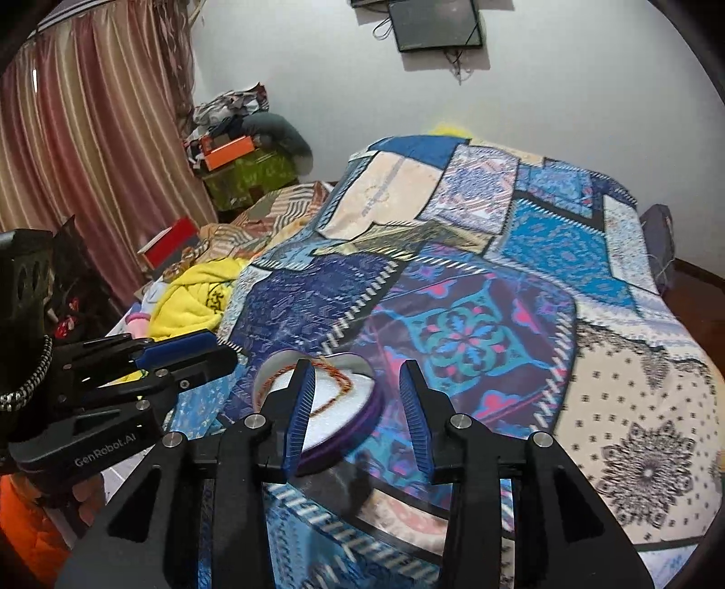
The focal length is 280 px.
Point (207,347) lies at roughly 16.7 centimetres from the camera.
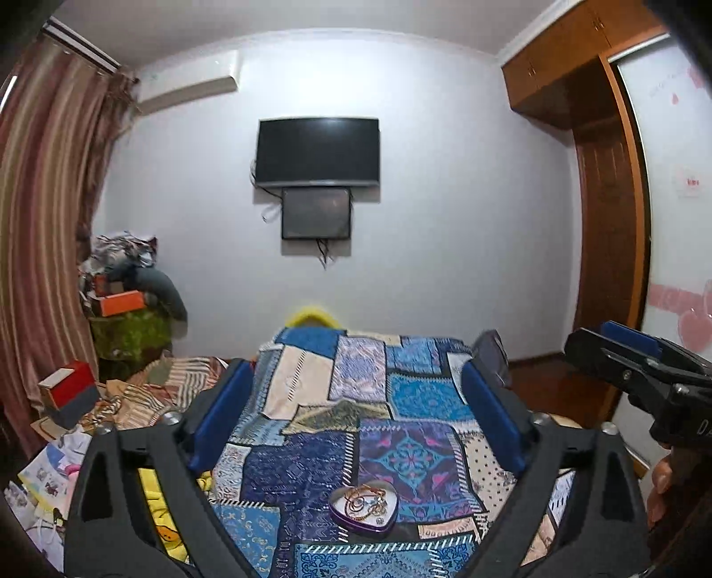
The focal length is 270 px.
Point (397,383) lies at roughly 81.4 centimetres from the camera.
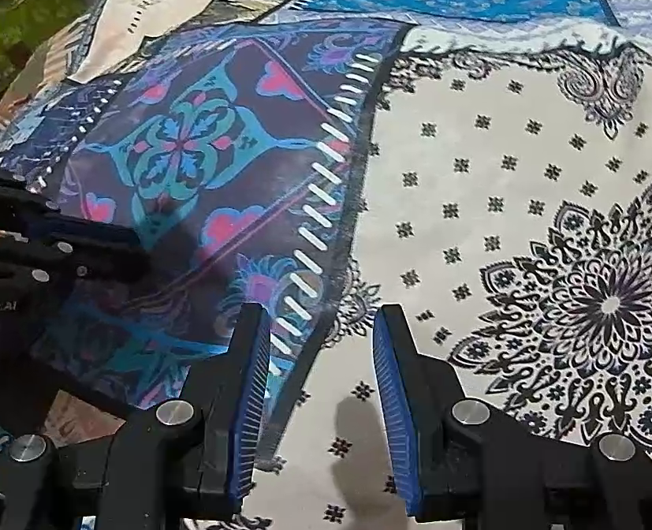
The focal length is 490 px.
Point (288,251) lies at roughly 21.3 centimetres from the camera.
